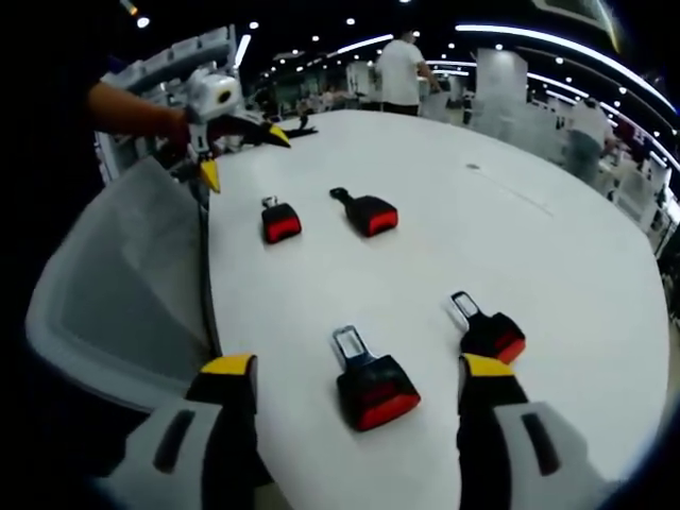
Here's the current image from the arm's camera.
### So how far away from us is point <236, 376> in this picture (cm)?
Maybe 6.9 cm.

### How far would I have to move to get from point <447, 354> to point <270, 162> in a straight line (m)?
Around 0.672 m.

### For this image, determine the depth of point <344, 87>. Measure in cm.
460.4 cm from the camera.

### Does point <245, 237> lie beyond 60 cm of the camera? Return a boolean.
False

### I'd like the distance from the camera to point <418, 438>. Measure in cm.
I'd say 12.1 cm.

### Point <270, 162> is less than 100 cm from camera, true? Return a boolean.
True

